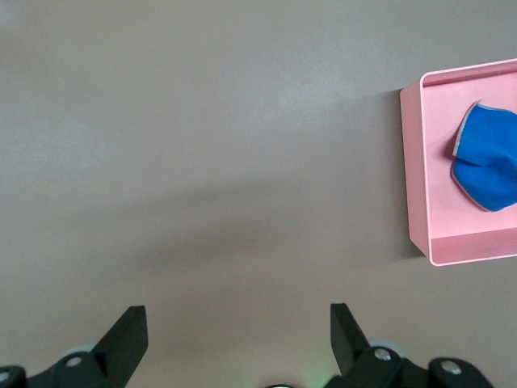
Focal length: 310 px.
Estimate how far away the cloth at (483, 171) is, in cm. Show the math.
True size ~ 19.2 cm
Endpoints: (483, 106), (483, 208)
Size in pixels = 208 - 106 = 102 px
Depth = focal length * true size / size in pixels = 310 * 19.2 / 102 = 58.4 cm
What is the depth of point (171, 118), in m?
0.602
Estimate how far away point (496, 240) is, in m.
0.583
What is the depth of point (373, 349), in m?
0.108
